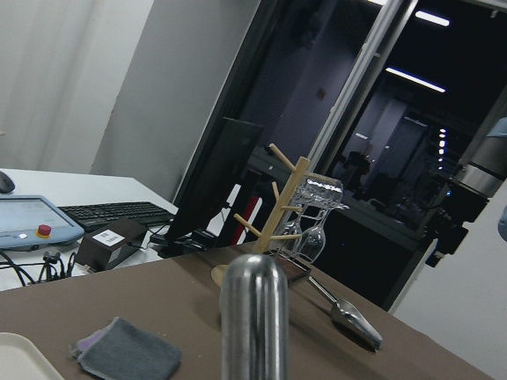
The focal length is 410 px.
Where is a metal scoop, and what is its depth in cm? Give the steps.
Location: (345, 314)
Endpoints: (336, 323), (349, 303)
Size in the image = √((349 - 336)² + (323 - 303)²) = 24 px
Physical size ≈ 6.1 cm
Distance = focal length × physical size / size in the image = 410 × 6.1 / 24 = 104.2 cm
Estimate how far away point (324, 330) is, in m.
0.948
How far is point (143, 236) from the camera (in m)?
1.072
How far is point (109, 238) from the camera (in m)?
0.947
